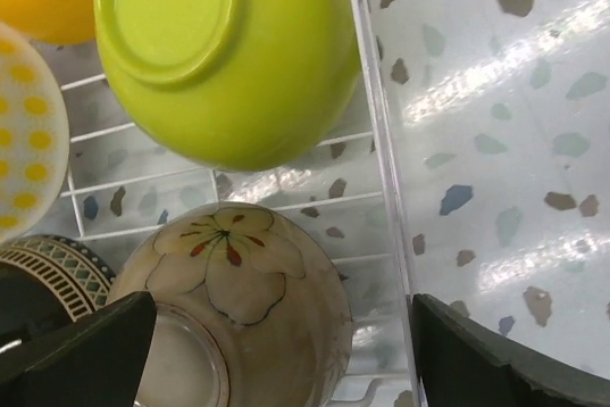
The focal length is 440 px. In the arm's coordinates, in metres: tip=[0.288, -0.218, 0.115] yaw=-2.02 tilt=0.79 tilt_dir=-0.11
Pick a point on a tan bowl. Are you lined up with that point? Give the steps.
Tan bowl: pixel (251, 340)
Going straight down, the gripper lands at: (291, 295)
Error right in the image ≈ -0.009 m
Error up in the image ≈ -0.012 m
Image right, in the arm's axes = (cos(yaw), sin(yaw)) = (cos(-2.02), sin(-2.02)) = (-0.434, -0.901)
Image up, in the arm's axes = (-sin(yaw), cos(yaw)) = (0.901, -0.434)
Move = error right × image right + error up × image up = -0.009 × (-0.434, -0.901) + (-0.012) × (0.901, -0.434) = (-0.007, 0.013) m
Target = tip + move = (0.288, -0.218) + (-0.007, 0.013) = (0.281, -0.205) m
Length of the move = √((-0.007)² + 0.013²) = 0.015 m
Lined up (within 0.02 m)? 0.015 < 0.02, so yes
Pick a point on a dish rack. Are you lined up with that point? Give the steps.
Dish rack: pixel (125, 187)
Going straight down, the gripper lands at: (291, 295)
Error right in the image ≈ -0.141 m
Error up in the image ≈ 0.036 m
Image right, in the arm's axes = (cos(yaw), sin(yaw)) = (cos(-2.02), sin(-2.02)) = (-0.434, -0.901)
Image up, in the arm's axes = (-sin(yaw), cos(yaw)) = (0.901, -0.434)
Move = error right × image right + error up × image up = -0.141 × (-0.434, -0.901) + 0.036 × (0.901, -0.434) = (0.094, 0.111) m
Target = tip + move = (0.288, -0.218) + (0.094, 0.111) = (0.382, -0.107) m
Length of the move = √(0.094² + 0.111²) = 0.145 m
Lined up (within 0.02 m)? 0.145 ≥ 0.02, so no
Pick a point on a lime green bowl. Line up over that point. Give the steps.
Lime green bowl: pixel (228, 55)
Going straight down, the gripper lands at: (291, 295)
Error right in the image ≈ -0.017 m
Error up in the image ≈ 0.081 m
Image right, in the arm's axes = (cos(yaw), sin(yaw)) = (cos(-2.02), sin(-2.02)) = (-0.434, -0.901)
Image up, in the arm's axes = (-sin(yaw), cos(yaw)) = (0.901, -0.434)
Move = error right × image right + error up × image up = -0.017 × (-0.434, -0.901) + 0.081 × (0.901, -0.434) = (0.080, -0.020) m
Target = tip + move = (0.288, -0.218) + (0.080, -0.020) = (0.368, -0.238) m
Length of the move = √(0.080² + (-0.020)²) = 0.082 m
Lined up before the move (within 0.02 m)? 0.082 ≥ 0.02, so no
